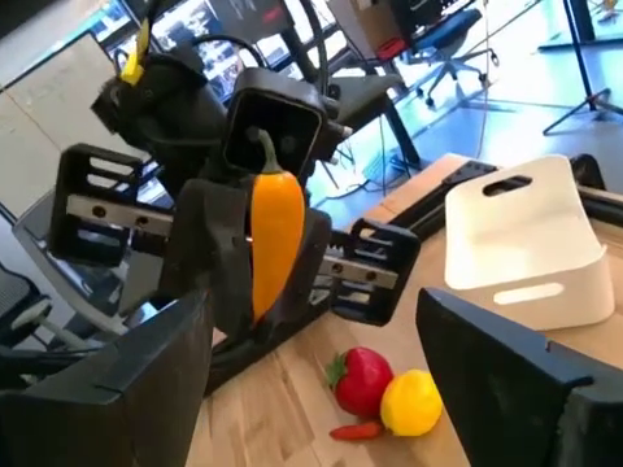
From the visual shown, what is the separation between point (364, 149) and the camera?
10.560ft

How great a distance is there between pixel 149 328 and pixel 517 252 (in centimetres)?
52.0

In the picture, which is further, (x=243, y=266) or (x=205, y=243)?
(x=205, y=243)

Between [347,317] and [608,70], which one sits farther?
[608,70]

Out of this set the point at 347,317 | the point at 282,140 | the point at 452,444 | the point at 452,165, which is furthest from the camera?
the point at 452,165

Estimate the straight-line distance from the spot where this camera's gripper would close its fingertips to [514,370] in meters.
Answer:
0.05

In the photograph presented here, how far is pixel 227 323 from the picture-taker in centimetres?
14.8

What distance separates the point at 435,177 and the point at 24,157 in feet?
9.67

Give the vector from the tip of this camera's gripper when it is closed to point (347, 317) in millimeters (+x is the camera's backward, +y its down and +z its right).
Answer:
(-123, 27, 16)

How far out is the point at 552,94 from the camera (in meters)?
2.63

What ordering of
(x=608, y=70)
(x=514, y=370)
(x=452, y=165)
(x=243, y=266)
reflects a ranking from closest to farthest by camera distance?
1. (x=514, y=370)
2. (x=243, y=266)
3. (x=452, y=165)
4. (x=608, y=70)

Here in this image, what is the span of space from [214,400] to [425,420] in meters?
0.33

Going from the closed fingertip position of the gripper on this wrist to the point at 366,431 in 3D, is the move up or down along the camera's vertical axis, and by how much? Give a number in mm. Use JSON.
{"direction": "down", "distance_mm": 182}

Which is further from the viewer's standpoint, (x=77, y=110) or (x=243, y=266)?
(x=77, y=110)

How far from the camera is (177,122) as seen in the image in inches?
10.14

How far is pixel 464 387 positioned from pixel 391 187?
258.9 centimetres

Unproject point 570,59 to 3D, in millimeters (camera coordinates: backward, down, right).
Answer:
(-2881, -1154, 1701)

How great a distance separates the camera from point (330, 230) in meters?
0.20

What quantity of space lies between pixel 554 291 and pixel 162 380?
40.3 centimetres

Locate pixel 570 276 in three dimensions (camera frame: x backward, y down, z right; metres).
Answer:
(-0.375, 0.037, 0.221)

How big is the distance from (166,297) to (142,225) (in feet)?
0.12

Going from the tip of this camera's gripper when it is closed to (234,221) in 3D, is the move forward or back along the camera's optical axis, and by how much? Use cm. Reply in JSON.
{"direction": "forward", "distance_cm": 7.0}

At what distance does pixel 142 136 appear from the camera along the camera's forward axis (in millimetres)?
261

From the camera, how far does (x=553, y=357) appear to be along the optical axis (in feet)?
0.24

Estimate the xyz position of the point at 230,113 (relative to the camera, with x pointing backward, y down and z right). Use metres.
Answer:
(-0.206, -0.059, -0.040)

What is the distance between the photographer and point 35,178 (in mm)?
2774

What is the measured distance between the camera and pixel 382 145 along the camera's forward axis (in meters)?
3.10
